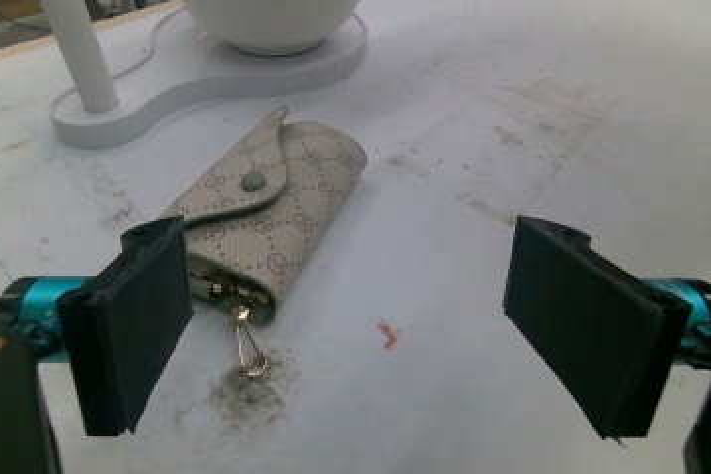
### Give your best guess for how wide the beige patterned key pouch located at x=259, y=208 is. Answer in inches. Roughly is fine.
Somewhere near 2 inches.

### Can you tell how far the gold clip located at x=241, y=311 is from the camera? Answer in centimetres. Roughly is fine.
It's 16 centimetres away.

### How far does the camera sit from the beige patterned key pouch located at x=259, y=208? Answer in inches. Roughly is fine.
Around 7 inches.

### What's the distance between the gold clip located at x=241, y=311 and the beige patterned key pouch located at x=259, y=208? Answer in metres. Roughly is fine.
Just about 0.04 metres.

